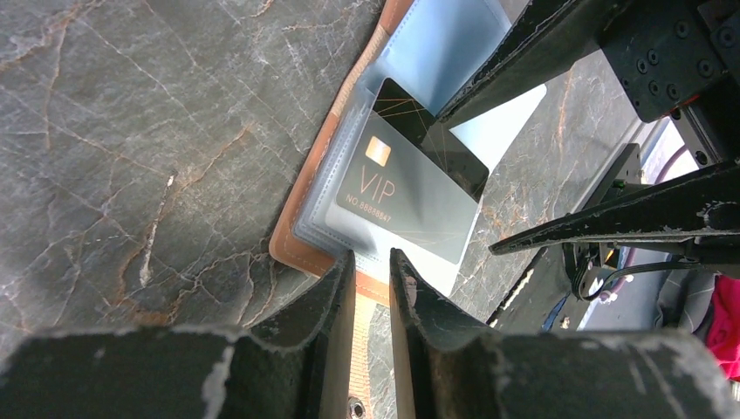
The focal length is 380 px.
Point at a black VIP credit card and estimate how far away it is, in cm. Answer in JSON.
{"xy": [414, 179], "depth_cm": 16.3}
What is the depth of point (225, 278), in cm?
12.6
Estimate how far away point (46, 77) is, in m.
0.091
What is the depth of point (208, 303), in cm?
12.3
